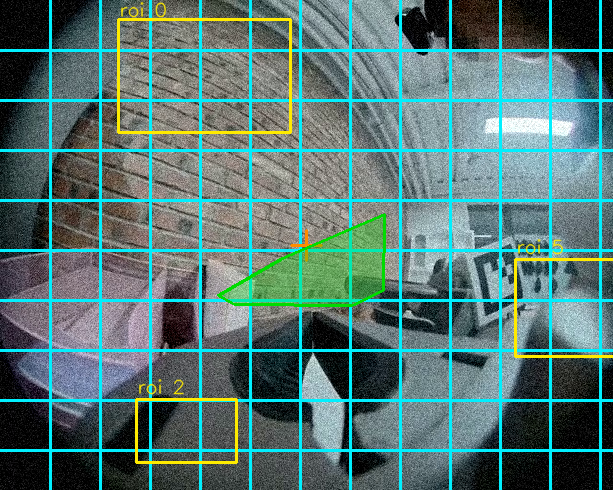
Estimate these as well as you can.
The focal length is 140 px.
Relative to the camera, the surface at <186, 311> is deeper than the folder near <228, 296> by 4.9 in.
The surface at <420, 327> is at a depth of 4.3 in.
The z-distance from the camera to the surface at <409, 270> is 81.2 in.
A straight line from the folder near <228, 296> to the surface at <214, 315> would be 3.1 in long.
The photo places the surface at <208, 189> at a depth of 14.1 in.
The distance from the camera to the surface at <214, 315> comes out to 8.4 in.
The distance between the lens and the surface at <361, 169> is 40.6 in.
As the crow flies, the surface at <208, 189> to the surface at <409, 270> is 104.4 in.
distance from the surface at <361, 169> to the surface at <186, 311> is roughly 50.9 in
